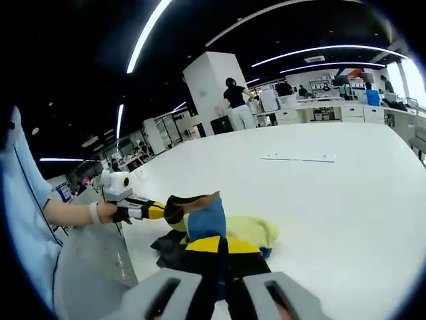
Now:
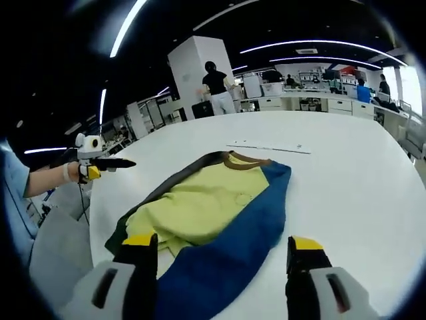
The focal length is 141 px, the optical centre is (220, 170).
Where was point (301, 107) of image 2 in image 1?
[315, 116]
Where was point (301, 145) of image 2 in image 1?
[326, 155]
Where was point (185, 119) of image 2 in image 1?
[204, 134]
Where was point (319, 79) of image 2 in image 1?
[330, 86]
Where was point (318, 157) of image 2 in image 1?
[341, 164]
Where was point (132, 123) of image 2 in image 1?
[150, 138]
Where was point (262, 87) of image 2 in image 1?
[278, 100]
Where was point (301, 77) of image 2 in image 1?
[312, 86]
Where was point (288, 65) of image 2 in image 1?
[298, 74]
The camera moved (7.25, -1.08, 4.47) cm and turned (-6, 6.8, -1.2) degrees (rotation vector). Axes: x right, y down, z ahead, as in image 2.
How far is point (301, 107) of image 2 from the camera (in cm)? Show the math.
In image 1: (315, 116)
Lens distortion: too large to triangulate
Depth by eye ≈ 363.7 cm
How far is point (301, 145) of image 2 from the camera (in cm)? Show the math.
In image 1: (326, 155)
Lens distortion: too large to triangulate
Depth by eye ≈ 37.4 cm
